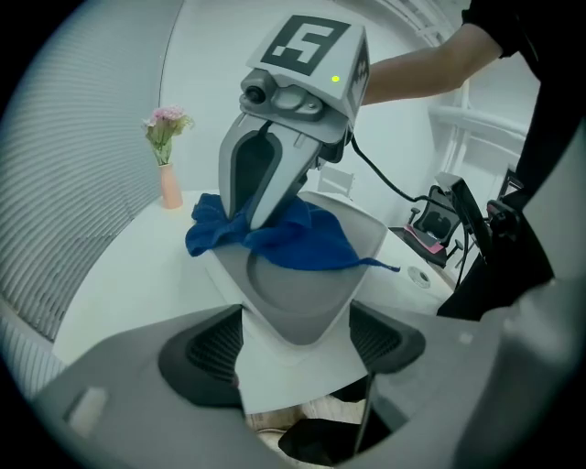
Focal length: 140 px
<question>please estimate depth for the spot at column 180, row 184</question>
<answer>84.8 cm.</answer>
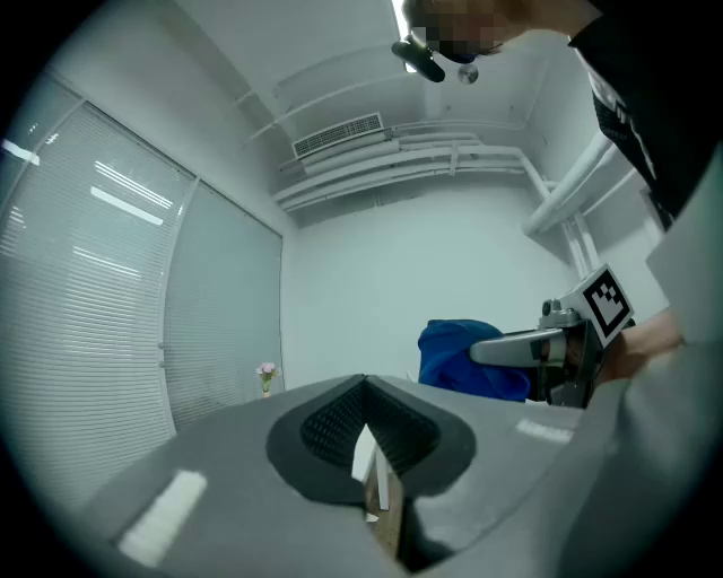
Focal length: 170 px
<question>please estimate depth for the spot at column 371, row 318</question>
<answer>155.4 cm.</answer>
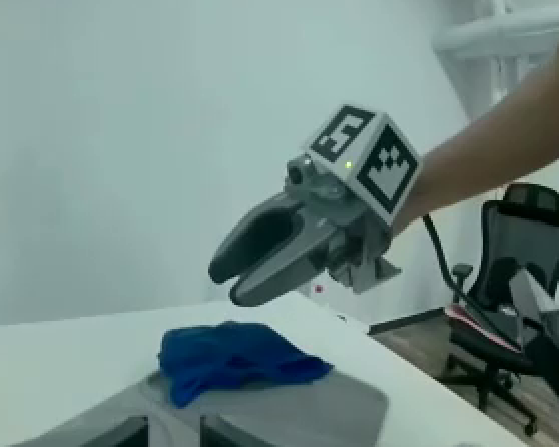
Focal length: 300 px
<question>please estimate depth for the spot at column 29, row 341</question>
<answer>35.7 cm.</answer>
